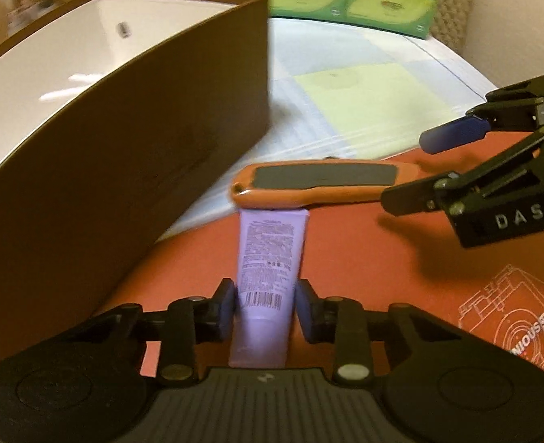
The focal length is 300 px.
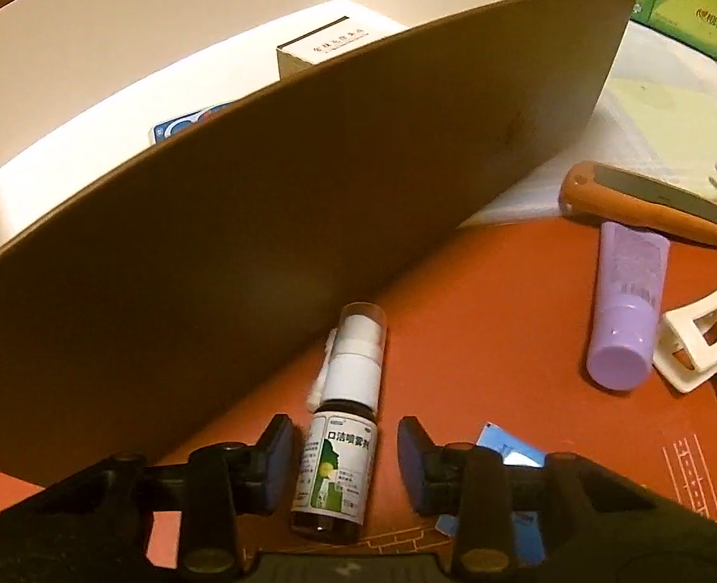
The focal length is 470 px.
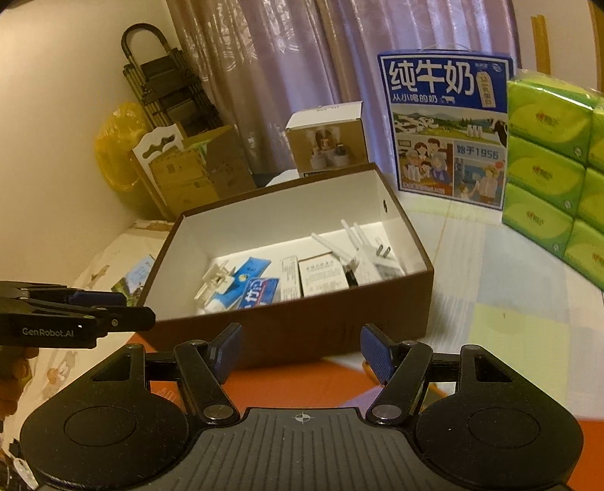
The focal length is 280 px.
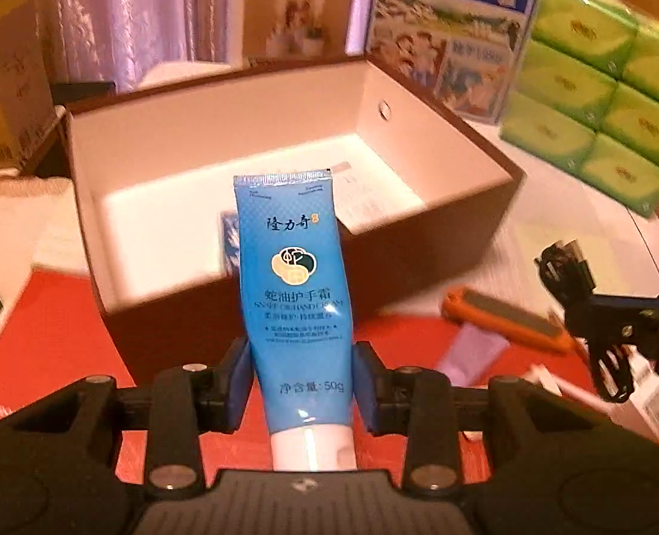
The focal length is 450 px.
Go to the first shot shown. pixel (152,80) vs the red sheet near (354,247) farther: red sheet near (354,247)
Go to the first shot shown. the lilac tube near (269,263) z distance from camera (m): 0.158
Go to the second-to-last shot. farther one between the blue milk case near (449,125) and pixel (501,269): blue milk case near (449,125)
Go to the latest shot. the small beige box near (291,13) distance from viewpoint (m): 0.450
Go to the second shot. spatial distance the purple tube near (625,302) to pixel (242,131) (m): 0.162
